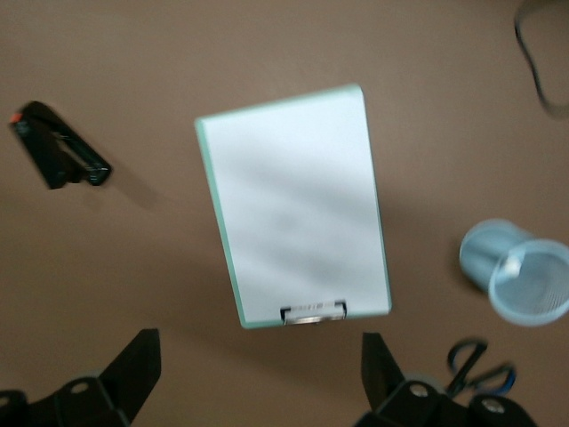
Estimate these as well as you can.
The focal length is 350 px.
Checking: how far is the notepad from my camera right now?
46.0 cm
how wide the notepad is?
22.1 cm
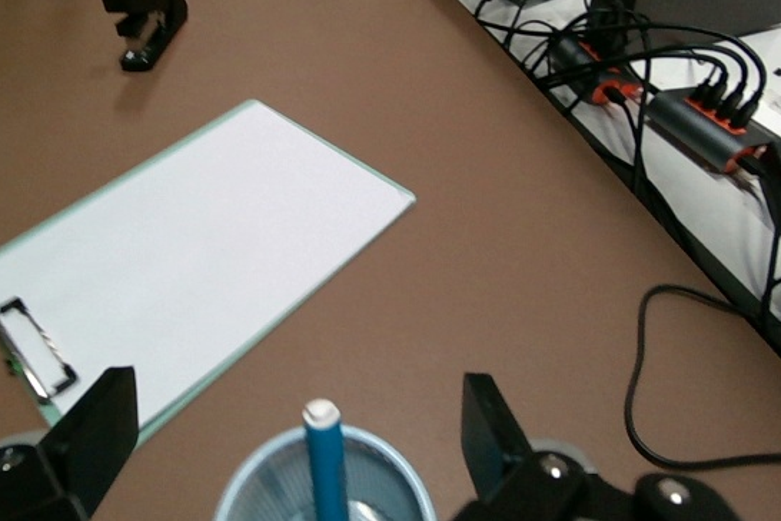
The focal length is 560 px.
Checking: how far is the notepad from my camera right now?
43.1 cm
